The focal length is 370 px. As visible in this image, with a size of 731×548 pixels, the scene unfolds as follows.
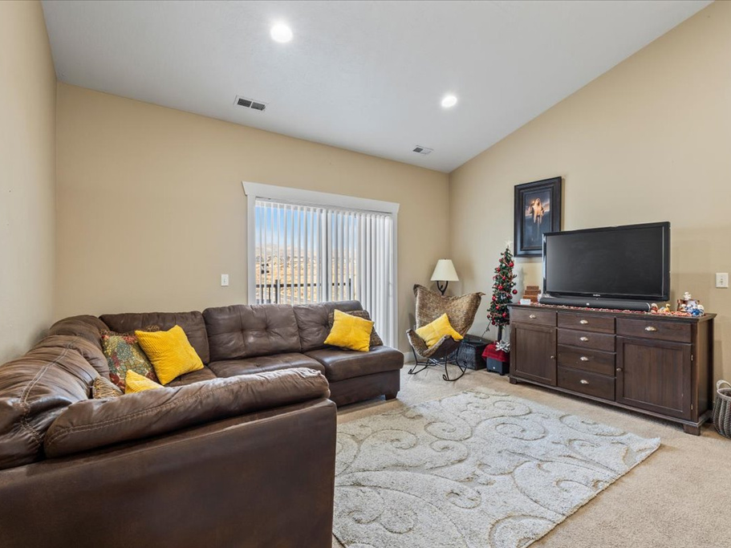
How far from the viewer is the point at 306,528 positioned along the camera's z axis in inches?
50.6

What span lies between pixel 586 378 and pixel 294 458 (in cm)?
313

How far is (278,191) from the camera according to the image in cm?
412

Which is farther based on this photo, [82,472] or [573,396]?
[573,396]

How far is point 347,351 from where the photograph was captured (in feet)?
11.8

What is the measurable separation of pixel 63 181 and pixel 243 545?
3.33m

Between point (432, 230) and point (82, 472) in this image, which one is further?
point (432, 230)

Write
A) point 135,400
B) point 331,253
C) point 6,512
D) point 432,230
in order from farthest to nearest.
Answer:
point 432,230 > point 331,253 > point 135,400 > point 6,512

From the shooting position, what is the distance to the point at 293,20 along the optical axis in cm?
270

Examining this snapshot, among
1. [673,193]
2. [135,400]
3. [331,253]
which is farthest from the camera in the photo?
[331,253]

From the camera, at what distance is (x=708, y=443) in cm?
255

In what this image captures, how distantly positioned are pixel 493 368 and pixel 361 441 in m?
2.39

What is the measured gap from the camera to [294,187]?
4236 millimetres

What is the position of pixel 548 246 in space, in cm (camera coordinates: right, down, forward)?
(198, -29, 386)

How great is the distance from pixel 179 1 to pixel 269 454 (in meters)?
2.87

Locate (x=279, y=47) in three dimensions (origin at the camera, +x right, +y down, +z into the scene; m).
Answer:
(-0.67, -1.79, 2.93)

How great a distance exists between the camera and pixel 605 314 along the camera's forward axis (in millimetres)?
3194

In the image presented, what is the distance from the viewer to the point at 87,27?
8.69 ft

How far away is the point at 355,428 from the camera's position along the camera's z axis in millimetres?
2880

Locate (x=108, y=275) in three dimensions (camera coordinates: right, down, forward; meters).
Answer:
(-2.24, 0.01, 3.32)

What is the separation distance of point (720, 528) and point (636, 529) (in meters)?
0.42

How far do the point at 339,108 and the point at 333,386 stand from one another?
2729 millimetres

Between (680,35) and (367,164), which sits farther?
(367,164)
